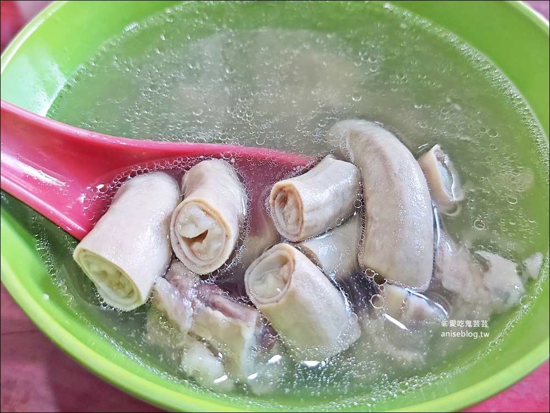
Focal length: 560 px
Q: How wide must the gripper open to fit around the soup ingredient at (396,201)?
A: ~1.8 cm
